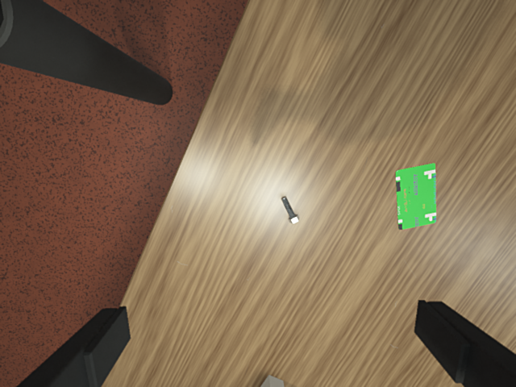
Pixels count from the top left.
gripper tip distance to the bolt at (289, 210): 248 millimetres
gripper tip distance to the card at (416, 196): 336 millimetres
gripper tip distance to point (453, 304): 446 millimetres
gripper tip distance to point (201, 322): 335 millimetres
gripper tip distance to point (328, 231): 280 millimetres
